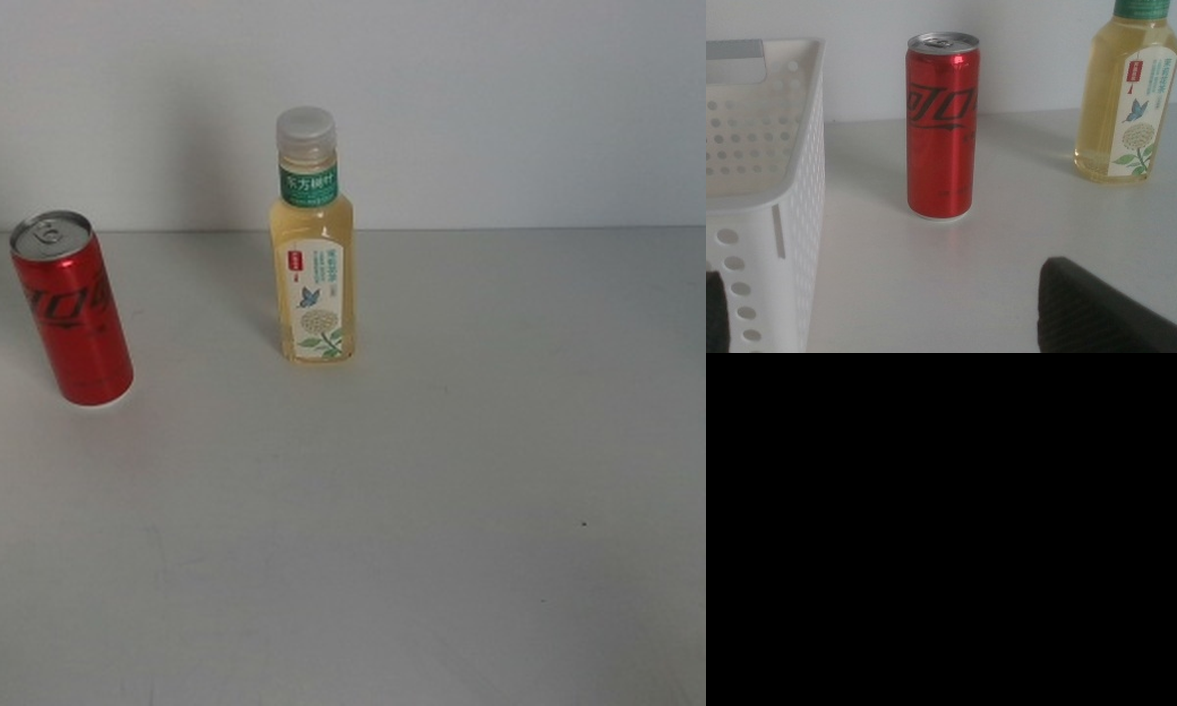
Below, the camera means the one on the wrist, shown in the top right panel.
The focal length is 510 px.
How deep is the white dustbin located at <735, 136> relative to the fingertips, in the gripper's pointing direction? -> Approx. 14.0 inches.
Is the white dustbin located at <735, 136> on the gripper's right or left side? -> Left, as far as I can tell.
